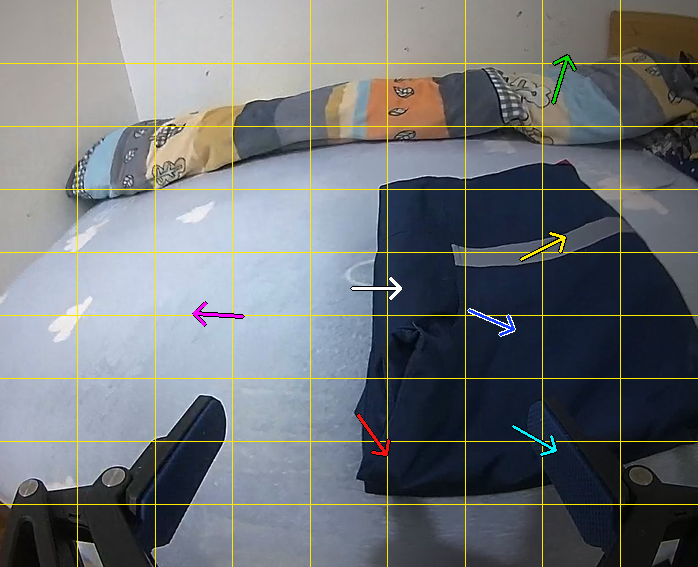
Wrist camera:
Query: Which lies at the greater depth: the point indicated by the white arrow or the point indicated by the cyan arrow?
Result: the point indicated by the white arrow
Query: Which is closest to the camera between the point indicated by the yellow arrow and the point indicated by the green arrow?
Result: the point indicated by the yellow arrow
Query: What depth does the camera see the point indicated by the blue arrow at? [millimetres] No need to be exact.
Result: about 232 millimeters
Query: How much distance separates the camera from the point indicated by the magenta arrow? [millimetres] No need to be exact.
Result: about 363 millimeters
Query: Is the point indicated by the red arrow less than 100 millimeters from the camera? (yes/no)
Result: no
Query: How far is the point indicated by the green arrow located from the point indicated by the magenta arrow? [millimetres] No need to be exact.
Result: about 1488 millimeters
